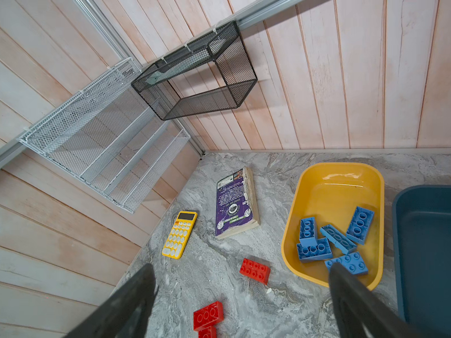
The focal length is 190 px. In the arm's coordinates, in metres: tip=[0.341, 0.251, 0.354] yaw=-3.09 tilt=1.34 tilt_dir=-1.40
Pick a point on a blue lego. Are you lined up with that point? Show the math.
Blue lego: at (315, 252)
Spot straight below the gripper: below the picture
Offset right in the picture: about 0.010 m
Offset up in the picture: about 0.137 m
Picture right, in the arm's axes = (cos(yaw), sin(yaw)) = (cos(-3.09), sin(-3.09)) = (-0.999, -0.052)
Picture up, in the arm's axes = (-sin(yaw), cos(yaw)) = (0.052, -0.999)
Move = offset right * picture right + offset up * picture up = 0.010 * (-0.999, -0.052) + 0.137 * (0.052, -0.999) = (-0.003, -0.137) m
Target = tip + move = (0.341, 0.251) + (-0.003, -0.137) = (0.338, 0.114) m
Length of the move = sqrt((-0.003)^2 + (-0.137)^2) = 0.137 m
Lined up (within 0.02 m)? 0.137 >= 0.02, so no
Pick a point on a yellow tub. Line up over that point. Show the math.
Yellow tub: at (336, 187)
Spot straight below the gripper: below the picture
Offset right in the picture: about 0.100 m
Offset up in the picture: about 0.274 m
Picture right, in the arm's axes = (cos(yaw), sin(yaw)) = (cos(-3.09), sin(-3.09)) = (-0.999, -0.052)
Picture up, in the arm's axes = (-sin(yaw), cos(yaw)) = (0.052, -0.999)
Move = offset right * picture right + offset up * picture up = 0.100 * (-0.999, -0.052) + 0.274 * (0.052, -0.999) = (-0.086, -0.279) m
Target = tip + move = (0.341, 0.251) + (-0.086, -0.279) = (0.255, -0.028) m
Length of the move = sqrt((-0.086)^2 + (-0.279)^2) = 0.292 m
Already lined up (within 0.02 m)? 0.292 >= 0.02, so no
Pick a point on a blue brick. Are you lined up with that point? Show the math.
Blue brick: at (362, 218)
Spot straight below the gripper: below the picture
Offset right in the picture: about 0.115 m
Offset up in the picture: about 0.174 m
Picture right, in the arm's axes = (cos(yaw), sin(yaw)) = (cos(-3.09), sin(-3.09)) = (-0.999, -0.052)
Picture up, in the arm's axes = (-sin(yaw), cos(yaw)) = (0.052, -0.999)
Move = offset right * picture right + offset up * picture up = 0.115 * (-0.999, -0.052) + 0.174 * (0.052, -0.999) = (-0.106, -0.180) m
Target = tip + move = (0.341, 0.251) + (-0.106, -0.180) = (0.235, 0.071) m
Length of the move = sqrt((-0.106)^2 + (-0.180)^2) = 0.209 m
Lined up (within 0.02 m)? 0.209 >= 0.02, so no
